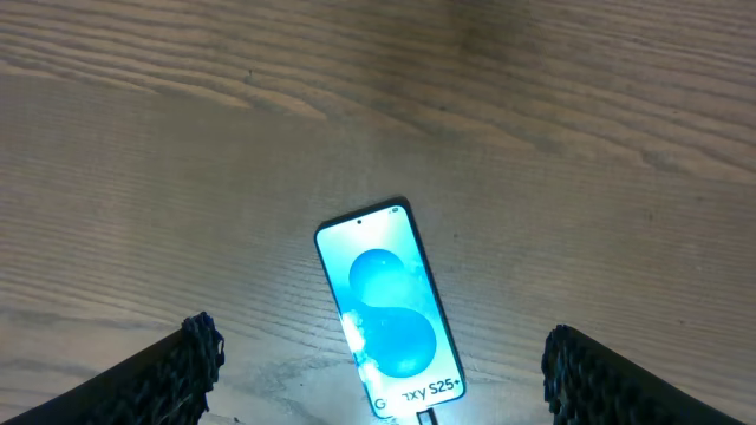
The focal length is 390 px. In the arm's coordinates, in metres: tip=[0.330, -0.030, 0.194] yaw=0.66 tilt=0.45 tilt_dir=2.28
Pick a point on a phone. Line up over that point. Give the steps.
Phone: pixel (373, 260)
Spot straight below the gripper: (385, 255)
Gap right in the image ≈ -0.008 m
Gap up in the image ≈ -0.004 m
Image right, in the arm's axes = (cos(yaw), sin(yaw)) = (cos(0.66), sin(0.66)) = (0.790, 0.613)
Image up, in the arm's axes = (-sin(yaw), cos(yaw)) = (-0.613, 0.790)
Move = gap right · image right + gap up · image up = -0.008 · (0.790, 0.613) + (-0.004) · (-0.613, 0.790) = (-0.004, -0.008) m
Goal = tip + move = (0.330, -0.030) + (-0.004, -0.008) = (0.326, -0.038) m
Distance to move = √((-0.004)² + (-0.008)²) = 0.009 m
Lined up already (within 0.02 m)? 0.009 < 0.02, so yes
